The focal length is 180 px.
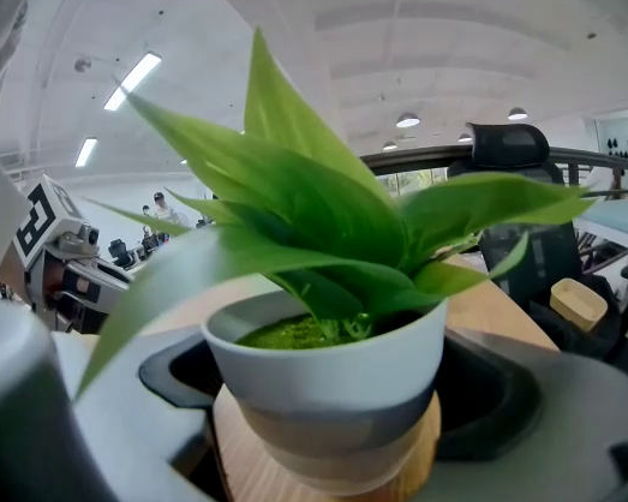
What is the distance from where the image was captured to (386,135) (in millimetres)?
5342

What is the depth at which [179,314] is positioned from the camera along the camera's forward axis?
299mm

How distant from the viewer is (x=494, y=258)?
0.353 m

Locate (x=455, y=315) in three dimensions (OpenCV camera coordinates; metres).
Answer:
(0.160, 0.076, 0.167)

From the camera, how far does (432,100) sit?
3.309 m

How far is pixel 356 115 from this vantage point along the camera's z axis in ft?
14.423

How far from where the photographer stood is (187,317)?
28.3 cm

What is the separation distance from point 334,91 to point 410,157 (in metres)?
4.465

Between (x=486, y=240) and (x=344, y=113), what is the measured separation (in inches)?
217.33

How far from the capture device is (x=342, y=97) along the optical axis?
11.849 feet

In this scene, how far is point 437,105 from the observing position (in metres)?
3.468

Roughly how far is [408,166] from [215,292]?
0.693 meters

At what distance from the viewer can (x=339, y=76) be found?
9.357 ft

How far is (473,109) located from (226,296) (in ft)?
23.260

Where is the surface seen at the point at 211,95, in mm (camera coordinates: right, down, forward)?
(-2321, -3343, 2900)

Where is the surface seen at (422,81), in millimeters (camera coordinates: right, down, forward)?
(2431, -3907, 2703)
